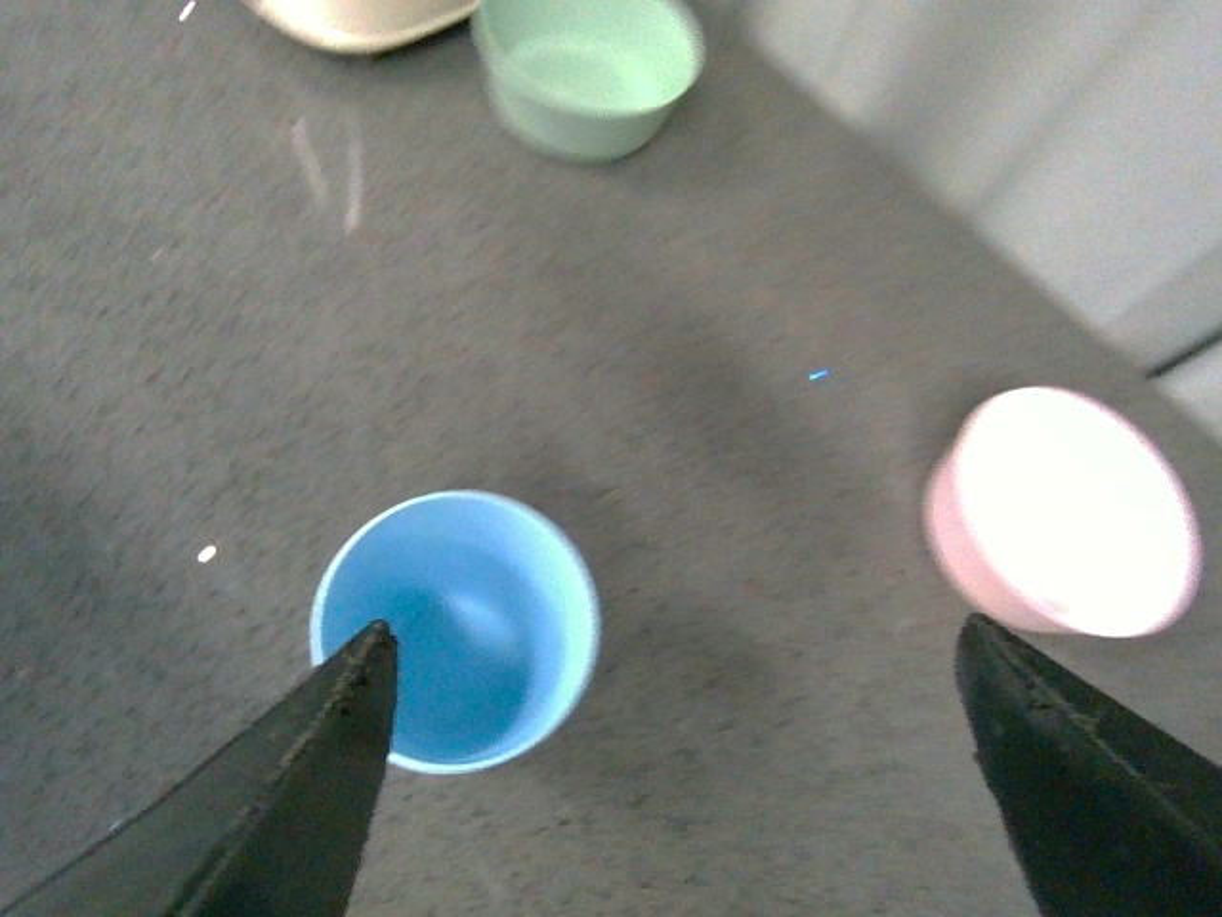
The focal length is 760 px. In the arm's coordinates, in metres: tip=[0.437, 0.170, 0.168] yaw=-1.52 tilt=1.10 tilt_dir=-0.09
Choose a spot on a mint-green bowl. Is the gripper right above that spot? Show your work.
Mint-green bowl: pixel (587, 75)
Going straight down, the gripper lands at: (472, 823)
Gap right in the picture ≈ 0.018 m
Gap up in the picture ≈ 0.404 m
Picture right, in the arm's axes = (cos(yaw), sin(yaw)) = (cos(-1.52), sin(-1.52)) = (0.051, -0.999)
Picture up, in the arm's axes = (-sin(yaw), cos(yaw)) = (0.999, 0.051)
Move = gap right · picture right + gap up · picture up = 0.018 · (0.051, -0.999) + 0.404 · (0.999, 0.051) = (0.405, 0.003) m
New position = tip + move = (0.437, 0.170) + (0.405, 0.003) = (0.842, 0.173) m
Distance to move = √(0.405² + 0.003²) = 0.405 m
Lined up (within 0.02 m)? 0.405 ≥ 0.02, so no
